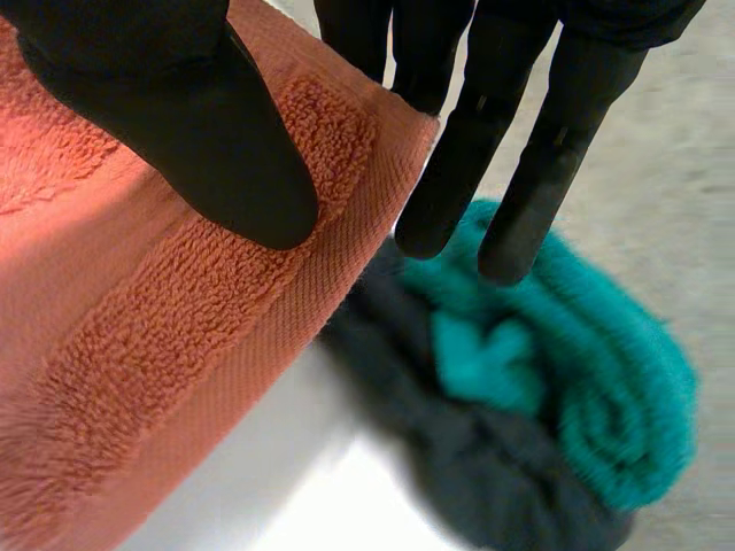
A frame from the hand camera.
Query: Could you estimate how far pixel <606, 510> is from the camera? Use a full sentence.
Result: The depth of pixel <606, 510> is 20.3 cm.
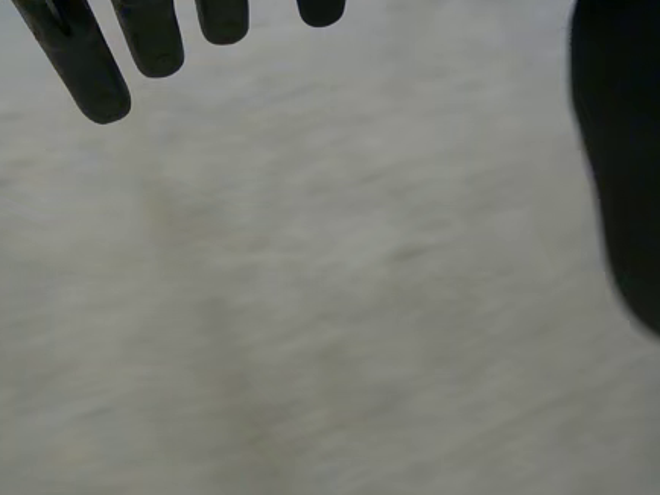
Query: Could you estimate how far pixel <552, 463> is from the camera? Use a full sentence.
Result: The depth of pixel <552, 463> is 80.7 cm.
